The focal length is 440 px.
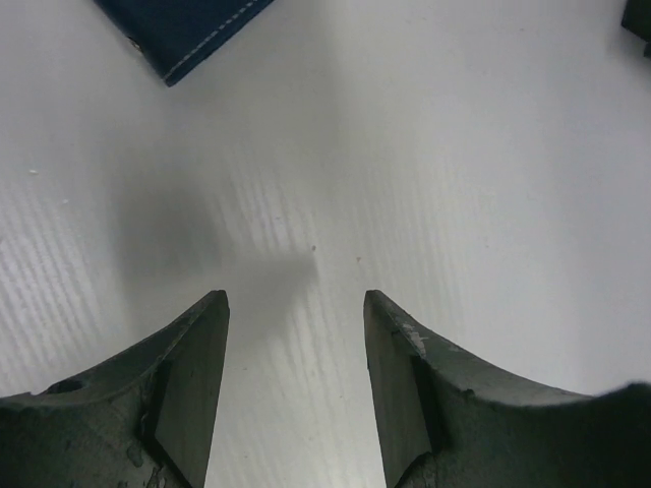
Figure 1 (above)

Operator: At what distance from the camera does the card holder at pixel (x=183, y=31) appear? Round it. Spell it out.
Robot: Thirteen centimetres
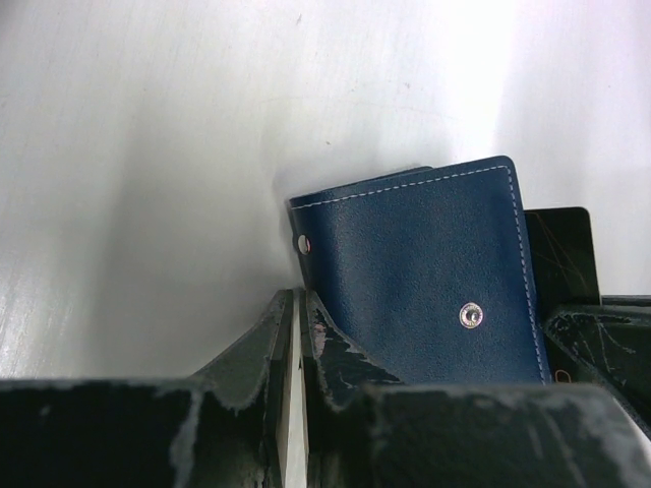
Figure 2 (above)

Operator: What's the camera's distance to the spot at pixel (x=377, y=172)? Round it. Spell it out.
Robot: Eighteen centimetres
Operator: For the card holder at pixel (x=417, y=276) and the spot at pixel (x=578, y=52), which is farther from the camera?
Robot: The spot at pixel (x=578, y=52)
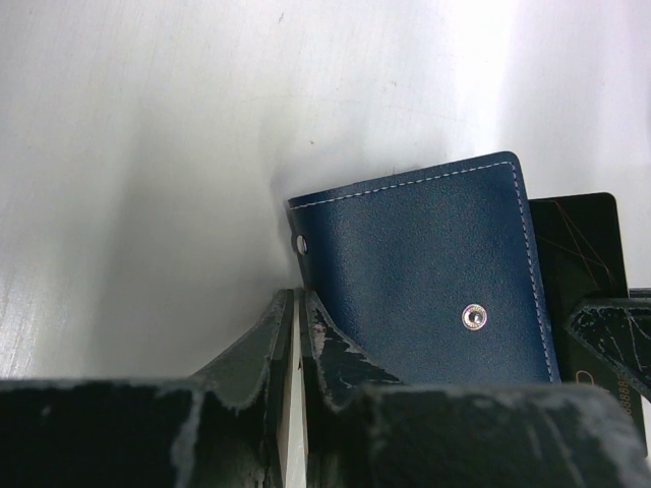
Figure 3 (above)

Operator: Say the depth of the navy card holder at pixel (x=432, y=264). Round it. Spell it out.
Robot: Fourteen centimetres
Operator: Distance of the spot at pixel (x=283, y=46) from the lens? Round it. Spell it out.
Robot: Sixteen centimetres
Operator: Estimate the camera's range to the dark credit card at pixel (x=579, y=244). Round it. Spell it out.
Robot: Fourteen centimetres
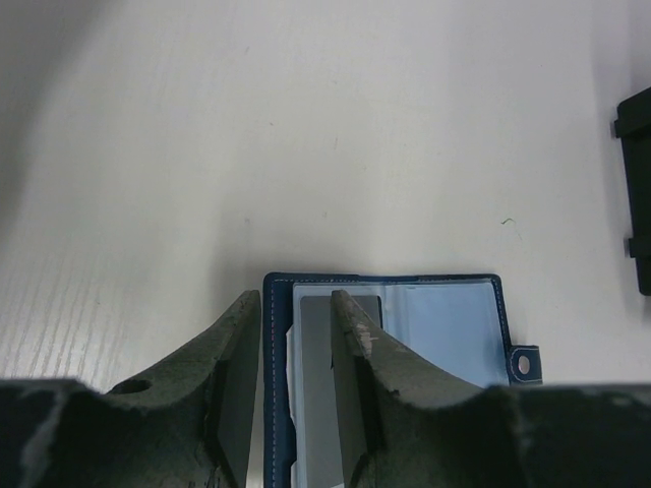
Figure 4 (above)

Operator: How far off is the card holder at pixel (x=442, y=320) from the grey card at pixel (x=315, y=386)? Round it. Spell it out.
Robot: Nine centimetres
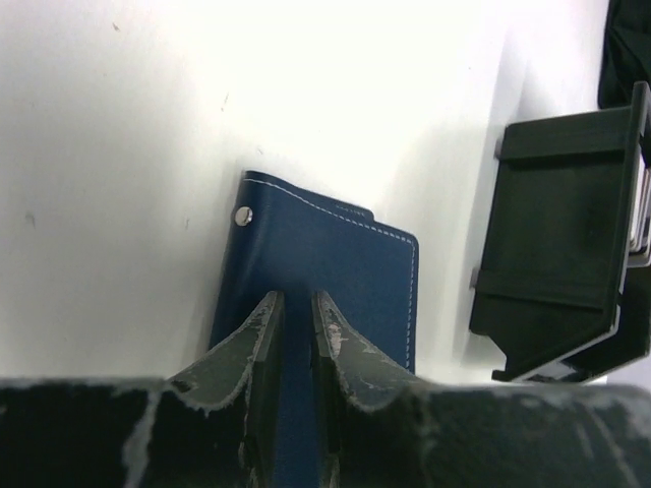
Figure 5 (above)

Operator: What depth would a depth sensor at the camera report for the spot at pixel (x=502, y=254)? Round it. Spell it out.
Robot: Twenty-eight centimetres
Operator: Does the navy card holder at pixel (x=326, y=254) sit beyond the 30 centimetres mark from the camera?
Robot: No
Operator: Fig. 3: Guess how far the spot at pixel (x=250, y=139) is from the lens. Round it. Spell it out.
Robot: Fifteen centimetres
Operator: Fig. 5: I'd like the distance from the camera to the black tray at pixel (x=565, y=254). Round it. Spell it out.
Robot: Twenty-six centimetres
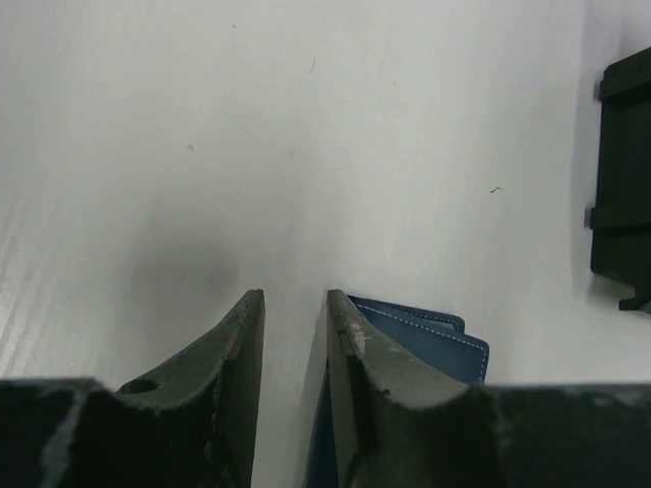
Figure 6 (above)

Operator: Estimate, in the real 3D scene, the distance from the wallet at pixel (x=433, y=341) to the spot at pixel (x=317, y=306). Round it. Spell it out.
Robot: Six centimetres
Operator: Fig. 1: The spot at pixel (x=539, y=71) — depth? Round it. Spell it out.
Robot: Twenty-one centimetres
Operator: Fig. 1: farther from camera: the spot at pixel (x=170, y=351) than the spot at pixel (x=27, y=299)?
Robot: No
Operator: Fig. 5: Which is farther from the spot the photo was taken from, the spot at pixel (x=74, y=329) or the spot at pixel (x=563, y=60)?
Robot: The spot at pixel (x=563, y=60)
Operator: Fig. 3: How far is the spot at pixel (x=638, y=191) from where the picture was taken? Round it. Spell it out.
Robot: Twenty-eight centimetres
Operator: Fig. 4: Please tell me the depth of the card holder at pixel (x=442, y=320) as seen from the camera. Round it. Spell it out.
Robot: Twenty-four centimetres
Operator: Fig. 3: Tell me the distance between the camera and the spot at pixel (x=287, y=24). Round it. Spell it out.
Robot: Sixteen centimetres
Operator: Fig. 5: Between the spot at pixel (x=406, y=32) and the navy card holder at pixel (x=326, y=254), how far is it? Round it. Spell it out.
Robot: Thirteen centimetres
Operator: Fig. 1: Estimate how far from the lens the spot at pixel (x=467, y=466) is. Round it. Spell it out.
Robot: Six centimetres
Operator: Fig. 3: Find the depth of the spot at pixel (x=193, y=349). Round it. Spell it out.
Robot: Fourteen centimetres
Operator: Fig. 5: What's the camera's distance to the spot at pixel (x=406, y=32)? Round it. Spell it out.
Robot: Twenty-two centimetres
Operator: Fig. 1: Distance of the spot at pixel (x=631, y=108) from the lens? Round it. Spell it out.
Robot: Twenty-four centimetres
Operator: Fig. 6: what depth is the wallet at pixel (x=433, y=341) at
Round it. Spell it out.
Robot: Twenty-one centimetres
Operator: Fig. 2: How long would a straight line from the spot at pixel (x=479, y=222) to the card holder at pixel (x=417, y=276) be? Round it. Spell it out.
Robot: Three centimetres
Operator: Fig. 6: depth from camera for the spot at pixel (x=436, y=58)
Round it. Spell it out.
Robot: Twenty-four centimetres
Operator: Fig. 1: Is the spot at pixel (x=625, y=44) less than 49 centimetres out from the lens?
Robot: Yes
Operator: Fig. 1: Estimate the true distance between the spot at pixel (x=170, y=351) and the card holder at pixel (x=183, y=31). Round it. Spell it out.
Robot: Ten centimetres
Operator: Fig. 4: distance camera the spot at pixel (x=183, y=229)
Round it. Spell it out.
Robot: Twenty-two centimetres
